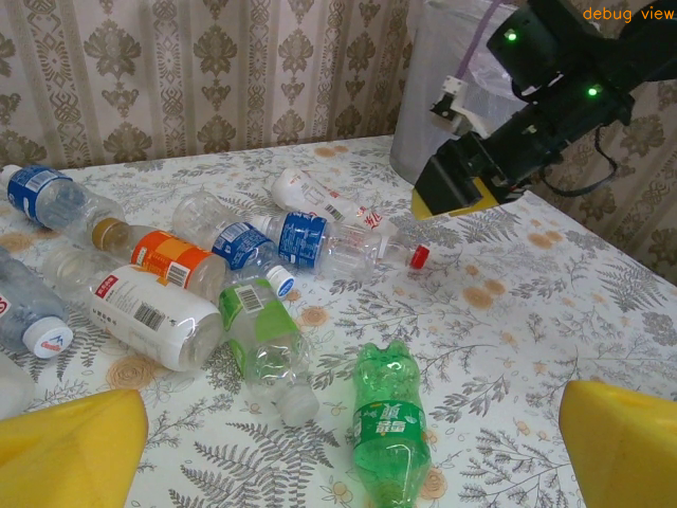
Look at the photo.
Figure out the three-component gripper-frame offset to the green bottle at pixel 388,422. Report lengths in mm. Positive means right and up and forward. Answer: (33, -181, 158)
